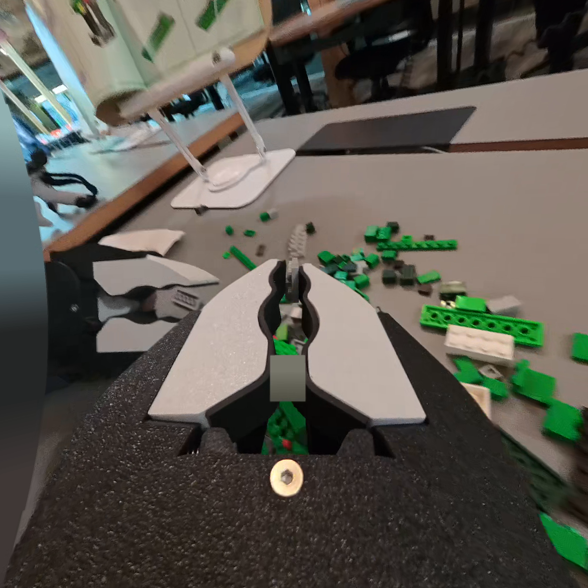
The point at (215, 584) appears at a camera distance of 0.039m.
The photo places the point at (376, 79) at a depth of 1.839m.
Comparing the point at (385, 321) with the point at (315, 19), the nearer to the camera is the point at (385, 321).
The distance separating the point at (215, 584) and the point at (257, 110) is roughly 4.230m.
